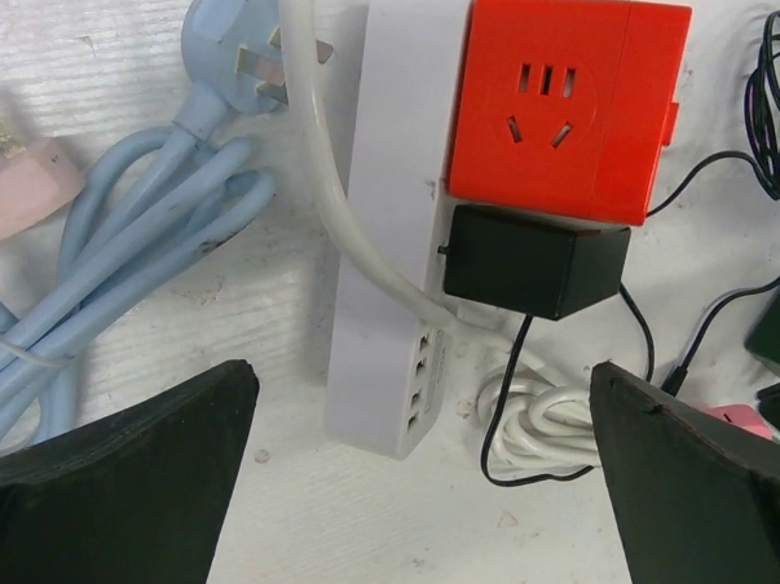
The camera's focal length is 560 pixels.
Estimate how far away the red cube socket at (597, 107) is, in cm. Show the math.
Physical size ≈ 6.0 cm
Edges: (462, 88), (674, 118)
Apparent size = √((674 - 462)² + (118 - 88)²) = 214 px
Distance = focal length × physical size / apparent size = 560 × 6.0 / 214 = 15.7 cm
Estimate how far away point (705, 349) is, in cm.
32.8
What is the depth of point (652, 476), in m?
0.104
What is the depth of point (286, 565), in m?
0.262
